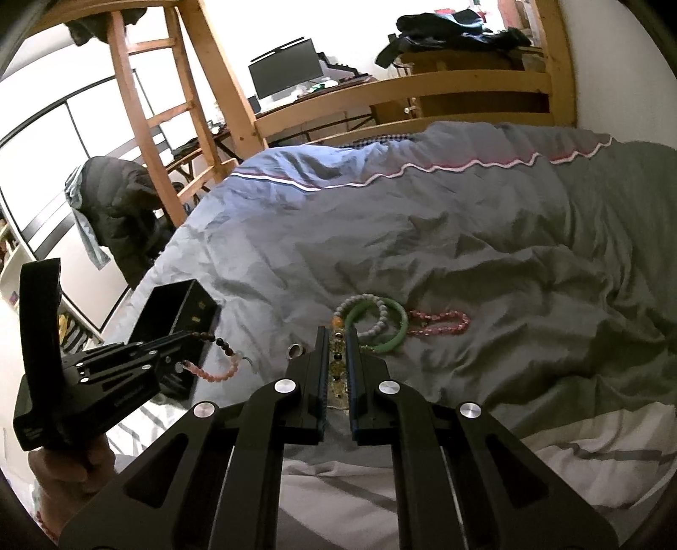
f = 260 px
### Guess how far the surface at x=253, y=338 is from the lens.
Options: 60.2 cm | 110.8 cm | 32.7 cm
32.7 cm

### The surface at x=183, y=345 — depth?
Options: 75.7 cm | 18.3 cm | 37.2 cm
18.3 cm

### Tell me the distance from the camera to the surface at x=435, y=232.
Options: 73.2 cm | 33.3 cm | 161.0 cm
33.3 cm

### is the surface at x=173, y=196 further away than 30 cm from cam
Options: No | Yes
Yes

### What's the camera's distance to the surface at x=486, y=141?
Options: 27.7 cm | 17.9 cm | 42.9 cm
42.9 cm

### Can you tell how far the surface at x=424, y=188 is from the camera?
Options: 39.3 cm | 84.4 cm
39.3 cm

